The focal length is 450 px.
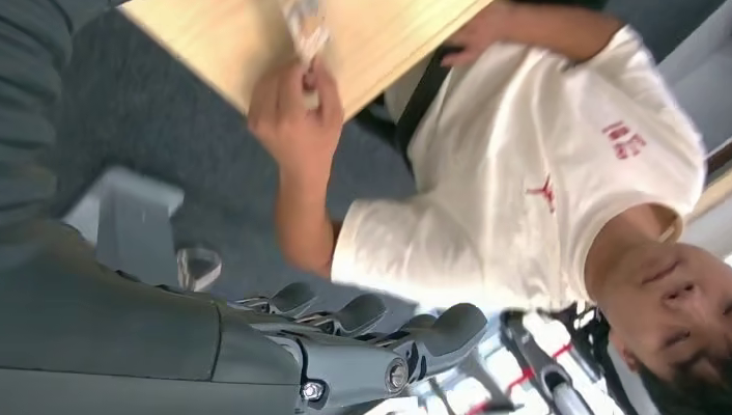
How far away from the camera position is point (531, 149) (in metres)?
0.645

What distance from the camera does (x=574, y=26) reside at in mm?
652

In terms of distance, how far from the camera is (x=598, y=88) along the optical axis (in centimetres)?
64.9

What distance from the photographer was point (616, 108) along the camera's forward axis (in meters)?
0.644

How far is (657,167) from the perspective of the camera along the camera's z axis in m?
0.623

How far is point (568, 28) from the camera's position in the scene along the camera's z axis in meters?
0.653
